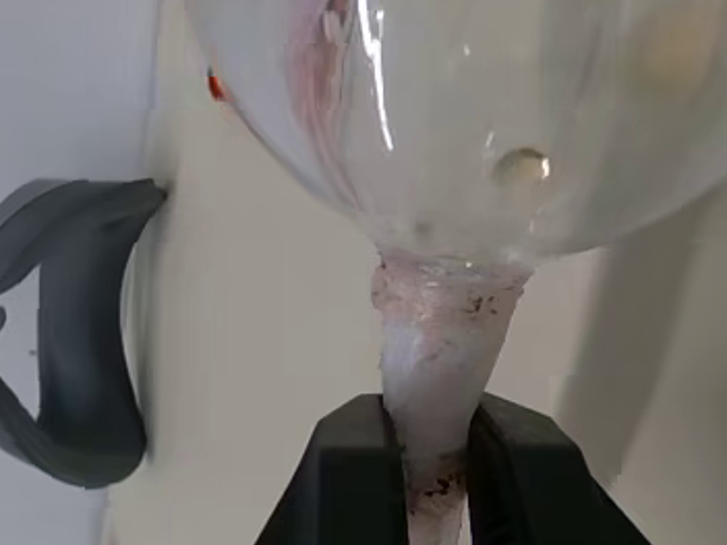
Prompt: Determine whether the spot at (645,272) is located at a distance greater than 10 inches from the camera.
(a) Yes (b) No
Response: b

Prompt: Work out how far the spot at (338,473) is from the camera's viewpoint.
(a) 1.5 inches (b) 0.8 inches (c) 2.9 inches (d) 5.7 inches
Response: c

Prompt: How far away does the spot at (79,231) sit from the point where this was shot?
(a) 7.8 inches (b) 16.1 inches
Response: b

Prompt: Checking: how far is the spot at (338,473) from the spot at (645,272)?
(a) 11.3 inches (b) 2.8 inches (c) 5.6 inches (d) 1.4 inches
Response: b

